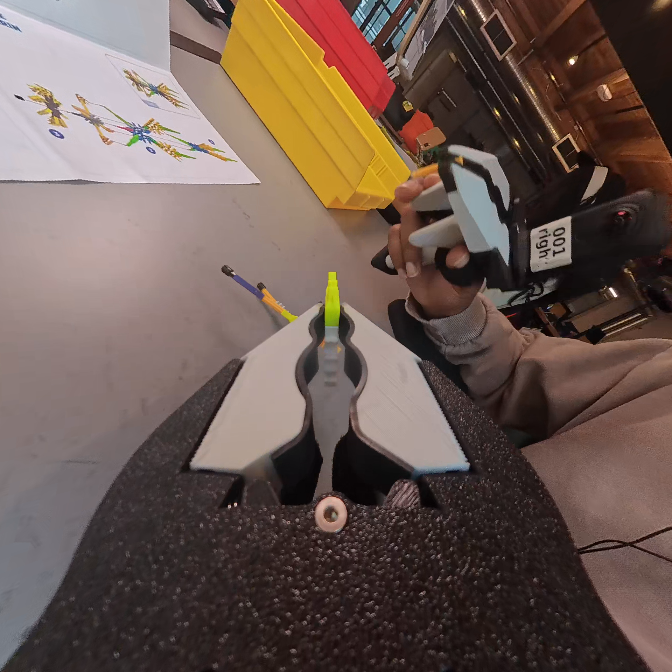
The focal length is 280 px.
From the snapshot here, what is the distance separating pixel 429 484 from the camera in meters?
0.061

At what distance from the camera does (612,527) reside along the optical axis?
0.684 ft

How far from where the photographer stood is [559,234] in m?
0.231

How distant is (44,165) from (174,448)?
200mm

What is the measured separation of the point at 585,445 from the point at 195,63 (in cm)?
62.0

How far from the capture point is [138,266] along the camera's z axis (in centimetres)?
16.9

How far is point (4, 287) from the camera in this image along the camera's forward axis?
0.397 feet

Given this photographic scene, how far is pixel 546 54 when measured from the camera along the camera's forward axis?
4556 millimetres

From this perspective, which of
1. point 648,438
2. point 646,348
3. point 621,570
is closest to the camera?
point 621,570

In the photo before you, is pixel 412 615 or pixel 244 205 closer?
pixel 412 615

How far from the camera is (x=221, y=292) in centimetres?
20.4

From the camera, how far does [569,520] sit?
227 mm

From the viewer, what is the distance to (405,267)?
27.2 centimetres

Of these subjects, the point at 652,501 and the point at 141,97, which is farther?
the point at 141,97

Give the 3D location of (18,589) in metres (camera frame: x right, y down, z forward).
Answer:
(-0.098, 0.078, 0.087)

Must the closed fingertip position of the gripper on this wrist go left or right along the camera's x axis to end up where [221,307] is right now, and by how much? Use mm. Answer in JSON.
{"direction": "left", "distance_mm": 80}

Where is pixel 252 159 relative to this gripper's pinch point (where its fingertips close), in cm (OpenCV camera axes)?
(-10.1, -20.0, 18.9)

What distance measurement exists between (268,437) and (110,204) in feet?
0.643

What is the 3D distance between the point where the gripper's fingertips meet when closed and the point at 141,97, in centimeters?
28.3

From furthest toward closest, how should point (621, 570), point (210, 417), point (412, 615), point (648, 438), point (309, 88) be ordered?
point (309, 88)
point (648, 438)
point (621, 570)
point (210, 417)
point (412, 615)

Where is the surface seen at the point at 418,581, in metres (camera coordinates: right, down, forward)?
(0.013, 0.038, 0.044)

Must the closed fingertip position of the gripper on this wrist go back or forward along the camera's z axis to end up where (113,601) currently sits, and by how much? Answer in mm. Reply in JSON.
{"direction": "back", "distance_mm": 111}

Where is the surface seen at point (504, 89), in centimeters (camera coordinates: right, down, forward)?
(294.4, -431.3, 492.5)

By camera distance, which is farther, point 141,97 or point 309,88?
point 309,88

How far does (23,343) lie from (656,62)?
4633mm

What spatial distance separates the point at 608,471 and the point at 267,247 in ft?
1.169

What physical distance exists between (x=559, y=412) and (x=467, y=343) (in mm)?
136
